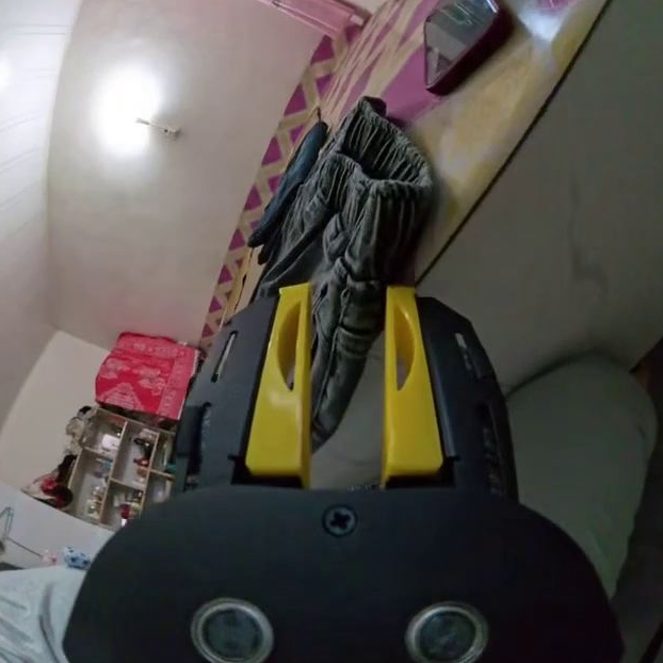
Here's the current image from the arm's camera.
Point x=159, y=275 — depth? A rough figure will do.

Around 8 feet.

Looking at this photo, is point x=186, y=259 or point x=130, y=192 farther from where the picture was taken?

Point x=186, y=259 lies farther out.

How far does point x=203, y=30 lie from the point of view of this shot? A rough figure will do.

About 4 feet from the camera.

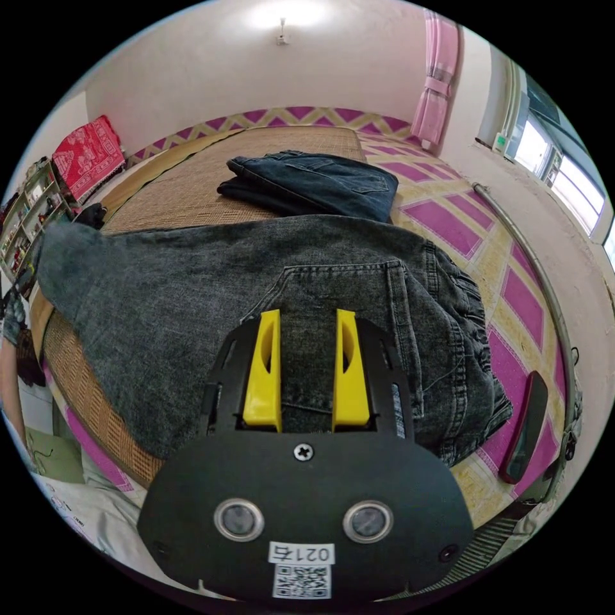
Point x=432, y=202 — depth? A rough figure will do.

Around 1 foot.

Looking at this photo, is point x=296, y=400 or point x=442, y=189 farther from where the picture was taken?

Point x=442, y=189 lies farther out.

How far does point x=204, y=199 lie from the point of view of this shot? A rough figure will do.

About 1 foot from the camera.

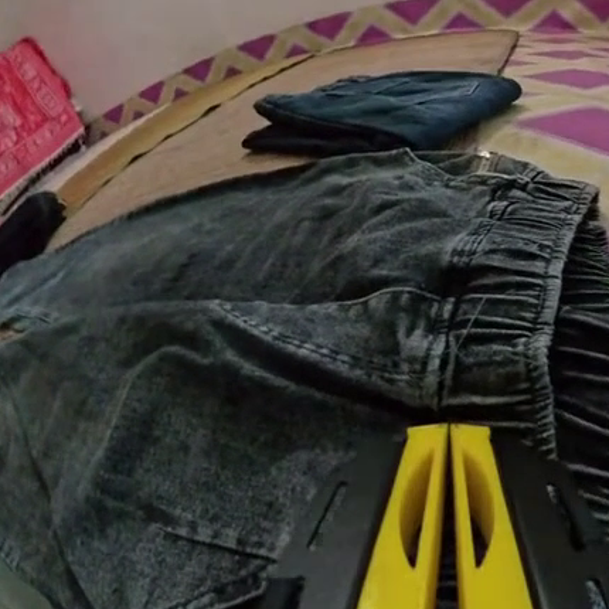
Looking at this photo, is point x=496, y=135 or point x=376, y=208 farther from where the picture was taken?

Point x=496, y=135 lies farther out.

